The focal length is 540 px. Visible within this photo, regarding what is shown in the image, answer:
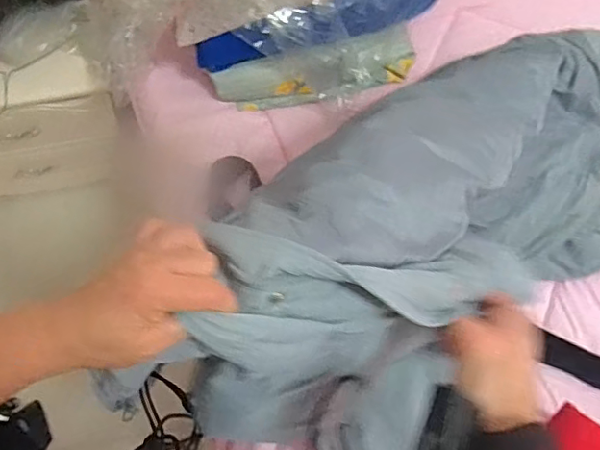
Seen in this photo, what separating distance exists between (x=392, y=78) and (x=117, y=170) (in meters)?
0.84

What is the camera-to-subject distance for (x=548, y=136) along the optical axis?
0.98 meters

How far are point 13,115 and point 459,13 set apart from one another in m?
0.98

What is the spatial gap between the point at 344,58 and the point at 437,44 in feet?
0.78

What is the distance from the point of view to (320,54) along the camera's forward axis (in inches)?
40.22

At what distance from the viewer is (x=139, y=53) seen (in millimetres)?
974

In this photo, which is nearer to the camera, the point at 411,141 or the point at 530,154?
the point at 411,141

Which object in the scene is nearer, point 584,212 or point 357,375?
point 357,375

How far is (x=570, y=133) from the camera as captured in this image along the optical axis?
1.01 m

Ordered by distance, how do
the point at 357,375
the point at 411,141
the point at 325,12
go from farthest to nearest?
the point at 325,12, the point at 411,141, the point at 357,375

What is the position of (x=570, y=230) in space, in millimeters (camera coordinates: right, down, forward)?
(405, 1, 947)

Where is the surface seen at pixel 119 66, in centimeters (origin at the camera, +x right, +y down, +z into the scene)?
(-34.7, -30.5, 97.8)

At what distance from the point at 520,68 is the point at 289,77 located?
1.259ft

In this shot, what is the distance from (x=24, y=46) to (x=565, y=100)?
999 millimetres

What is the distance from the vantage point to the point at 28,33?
1.00 m

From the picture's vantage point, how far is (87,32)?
109.6cm

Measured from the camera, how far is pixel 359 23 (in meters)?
0.97

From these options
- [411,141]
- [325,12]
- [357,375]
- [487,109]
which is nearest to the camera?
[357,375]

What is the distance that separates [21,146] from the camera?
3.923 ft

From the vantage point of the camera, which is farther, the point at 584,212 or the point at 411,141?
the point at 584,212

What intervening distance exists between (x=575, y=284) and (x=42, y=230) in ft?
4.31

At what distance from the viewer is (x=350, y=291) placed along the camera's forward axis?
1.341 feet

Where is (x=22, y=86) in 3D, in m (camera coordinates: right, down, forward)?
(-0.612, -0.306, 1.088)
